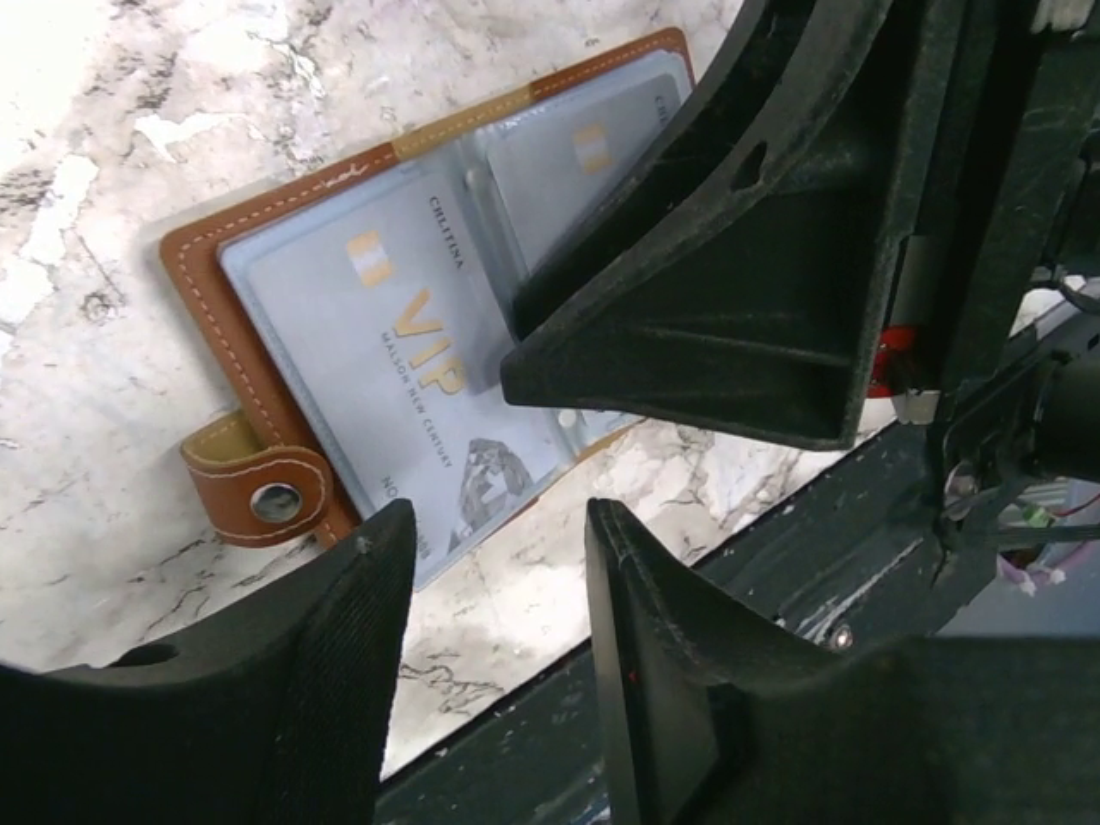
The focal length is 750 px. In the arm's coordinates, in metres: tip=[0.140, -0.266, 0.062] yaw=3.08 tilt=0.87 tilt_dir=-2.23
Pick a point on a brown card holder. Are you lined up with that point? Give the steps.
Brown card holder: pixel (263, 476)
Where the gripper would land, going straight down: (408, 469)
Gap right in the image ≈ -0.036 m
Gap up in the image ≈ 0.006 m
Image right, in the arm's axes = (cos(yaw), sin(yaw)) = (cos(3.08), sin(3.08)) = (-0.998, 0.062)
Image up, in the arm's axes = (-sin(yaw), cos(yaw)) = (-0.062, -0.998)
Move = gap right × image right + gap up × image up = -0.036 × (-0.998, 0.062) + 0.006 × (-0.062, -0.998) = (0.036, -0.008) m
New position = tip + move = (0.140, -0.266) + (0.036, -0.008) = (0.176, -0.274) m
Length of the move = √(0.036² + (-0.008)²) = 0.037 m
Lined up (within 0.02 m)? 0.037 ≥ 0.02, so no
